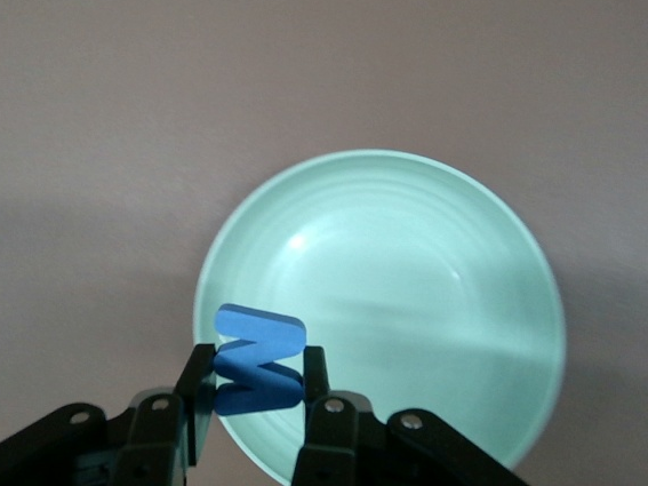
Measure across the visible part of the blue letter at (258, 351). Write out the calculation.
True size ≈ 3.4 cm
Edges: (257, 411), (259, 310)
Size in pixels = √((259 − 257)² + (411 − 310)²) = 101 px
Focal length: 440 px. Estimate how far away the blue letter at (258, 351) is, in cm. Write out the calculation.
Depth = focal length × true size / size in pixels = 440 × 3.4 / 101 = 14.8 cm
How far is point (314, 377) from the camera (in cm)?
13.6
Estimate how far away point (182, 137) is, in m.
0.29
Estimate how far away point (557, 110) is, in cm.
26.0
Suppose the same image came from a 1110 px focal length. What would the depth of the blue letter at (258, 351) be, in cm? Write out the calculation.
Depth = focal length × true size / size in pixels = 1110 × 3.4 / 101 = 37.4 cm
